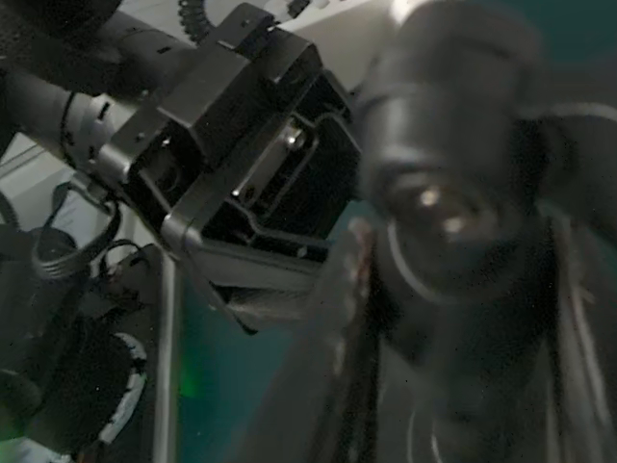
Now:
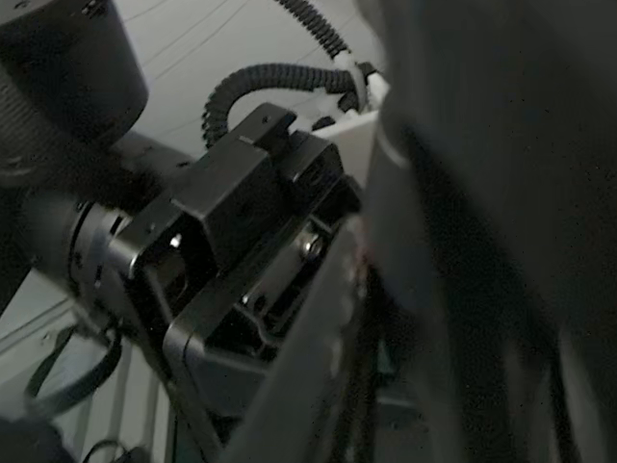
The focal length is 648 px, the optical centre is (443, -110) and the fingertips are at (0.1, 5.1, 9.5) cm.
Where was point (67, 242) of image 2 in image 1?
[57, 120]
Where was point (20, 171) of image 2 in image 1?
[3, 57]
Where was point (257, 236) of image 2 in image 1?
[243, 131]
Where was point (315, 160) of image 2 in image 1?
[295, 61]
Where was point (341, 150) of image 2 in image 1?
[319, 48]
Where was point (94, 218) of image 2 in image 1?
[81, 103]
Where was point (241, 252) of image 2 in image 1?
[228, 147]
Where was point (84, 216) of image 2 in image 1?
[70, 100]
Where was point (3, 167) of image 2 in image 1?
out of view
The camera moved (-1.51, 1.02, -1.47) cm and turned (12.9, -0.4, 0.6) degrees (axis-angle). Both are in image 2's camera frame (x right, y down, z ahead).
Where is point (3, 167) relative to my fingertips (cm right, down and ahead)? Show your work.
In image 1: out of view, so can't triangulate
Depth by eye ≈ 22.6 cm
Right of the camera ≈ -15.4 cm
Down from the camera ≈ 9.1 cm
Offset = (right, down, depth) - fingertips = (-15.4, 9.1, 22.6) - (0.1, 5.1, 9.5) = (-15.5, 4.0, 13.1) cm
Between the fingers? no
